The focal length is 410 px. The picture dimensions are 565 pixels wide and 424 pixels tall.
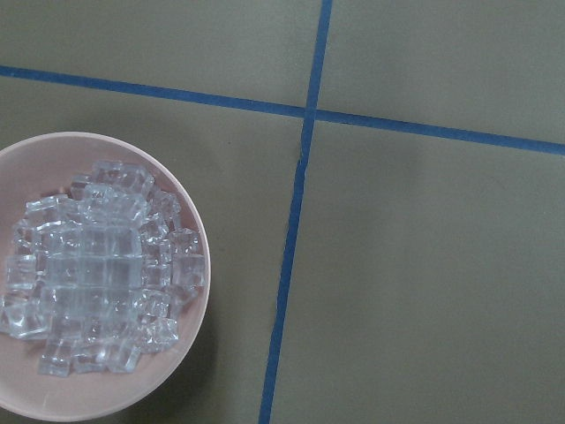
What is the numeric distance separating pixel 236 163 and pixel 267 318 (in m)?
0.15

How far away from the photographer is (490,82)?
15.32 inches

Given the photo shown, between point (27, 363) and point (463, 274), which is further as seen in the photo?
point (463, 274)

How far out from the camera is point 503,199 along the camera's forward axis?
0.38 metres

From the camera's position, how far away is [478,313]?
1.237 ft

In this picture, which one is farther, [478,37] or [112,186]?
[478,37]

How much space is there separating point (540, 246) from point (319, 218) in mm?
208

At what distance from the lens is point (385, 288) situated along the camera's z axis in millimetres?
379

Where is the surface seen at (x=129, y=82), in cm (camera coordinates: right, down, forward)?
(-14.9, -12.3, 39.4)

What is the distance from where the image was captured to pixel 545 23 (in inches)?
15.43

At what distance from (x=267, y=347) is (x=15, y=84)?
35.0cm

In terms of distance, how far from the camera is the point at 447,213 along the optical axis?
38.3cm

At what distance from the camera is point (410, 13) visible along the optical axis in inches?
15.51

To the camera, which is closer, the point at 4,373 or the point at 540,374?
the point at 4,373

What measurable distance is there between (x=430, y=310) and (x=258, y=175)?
0.20 metres

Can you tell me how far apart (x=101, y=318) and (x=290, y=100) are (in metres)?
0.25

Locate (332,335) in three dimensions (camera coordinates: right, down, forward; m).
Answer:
(0.045, 0.115, 0.377)

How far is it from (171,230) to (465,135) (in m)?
0.28

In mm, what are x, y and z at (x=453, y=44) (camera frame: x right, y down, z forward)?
(163, -160, 392)

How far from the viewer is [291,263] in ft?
1.25

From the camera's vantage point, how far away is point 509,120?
38.7 cm
